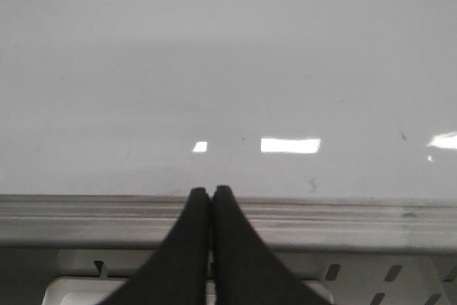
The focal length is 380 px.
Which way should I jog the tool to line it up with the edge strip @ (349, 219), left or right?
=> right
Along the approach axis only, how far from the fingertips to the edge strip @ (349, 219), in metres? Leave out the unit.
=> 0.024
